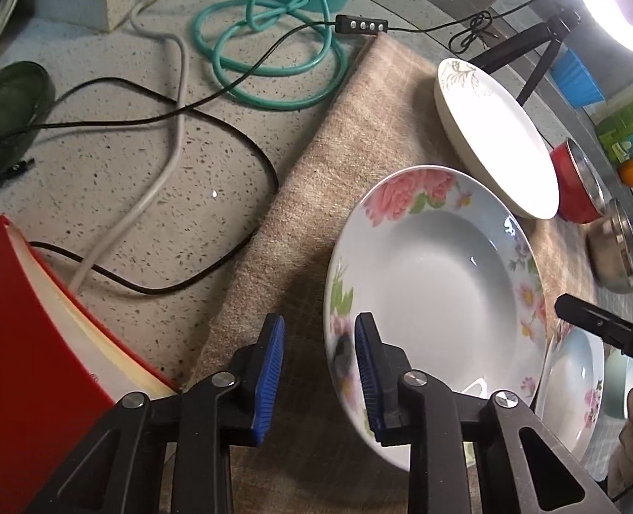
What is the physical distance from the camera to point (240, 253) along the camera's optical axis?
0.175m

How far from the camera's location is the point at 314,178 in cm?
17.0

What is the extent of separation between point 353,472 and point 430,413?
0.114m

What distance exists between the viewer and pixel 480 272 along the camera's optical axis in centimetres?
19.4

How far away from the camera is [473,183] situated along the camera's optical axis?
0.582 feet

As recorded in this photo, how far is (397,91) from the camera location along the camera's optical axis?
8.60 inches

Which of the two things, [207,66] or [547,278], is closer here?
[207,66]

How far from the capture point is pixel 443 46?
357mm

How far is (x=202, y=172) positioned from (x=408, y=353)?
0.168 m

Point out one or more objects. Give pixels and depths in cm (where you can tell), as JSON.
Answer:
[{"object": "floral soup plate", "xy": [436, 281], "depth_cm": 18.3}, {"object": "red book", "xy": [6, 389]}]

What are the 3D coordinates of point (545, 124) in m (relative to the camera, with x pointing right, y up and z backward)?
(0.407, 0.231, -0.387)

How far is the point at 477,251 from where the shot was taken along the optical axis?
192mm

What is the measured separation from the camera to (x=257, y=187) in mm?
190

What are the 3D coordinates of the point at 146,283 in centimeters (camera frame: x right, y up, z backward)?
(-9.5, -1.6, -15.1)

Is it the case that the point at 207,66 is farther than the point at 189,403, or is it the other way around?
the point at 207,66

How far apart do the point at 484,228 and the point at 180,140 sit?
0.212 meters

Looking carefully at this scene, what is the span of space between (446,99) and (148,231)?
0.739ft

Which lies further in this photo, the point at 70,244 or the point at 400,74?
the point at 400,74
